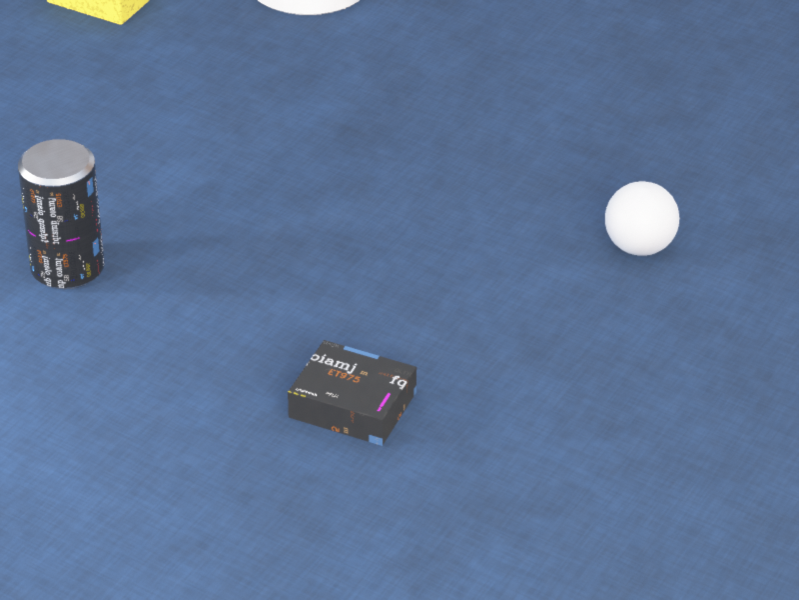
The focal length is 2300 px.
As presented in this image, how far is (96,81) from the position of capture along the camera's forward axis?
2.29 metres

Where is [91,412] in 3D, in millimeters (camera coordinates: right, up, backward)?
(-257, -94, -1920)

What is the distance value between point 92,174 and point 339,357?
27.2 centimetres

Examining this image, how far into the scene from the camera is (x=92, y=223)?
201.2cm

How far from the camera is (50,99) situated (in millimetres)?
2268

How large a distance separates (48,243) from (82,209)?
0.04 m

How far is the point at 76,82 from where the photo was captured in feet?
7.52

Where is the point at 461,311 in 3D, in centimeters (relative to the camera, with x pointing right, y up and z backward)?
(5.5, -1.0, -202.4)

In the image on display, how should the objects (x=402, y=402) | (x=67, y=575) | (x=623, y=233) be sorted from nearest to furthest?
(x=67, y=575)
(x=402, y=402)
(x=623, y=233)

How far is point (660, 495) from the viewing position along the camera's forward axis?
6.069 feet

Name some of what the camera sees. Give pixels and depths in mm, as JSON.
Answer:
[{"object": "can", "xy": [61, 213], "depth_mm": 1984}]

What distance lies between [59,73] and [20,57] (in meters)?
0.05

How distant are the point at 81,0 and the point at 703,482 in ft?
2.94

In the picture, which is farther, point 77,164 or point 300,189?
point 300,189

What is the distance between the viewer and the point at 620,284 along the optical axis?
2.06 m

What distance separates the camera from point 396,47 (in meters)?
2.34

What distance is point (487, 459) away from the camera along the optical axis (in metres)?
1.88

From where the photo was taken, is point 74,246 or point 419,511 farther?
point 74,246
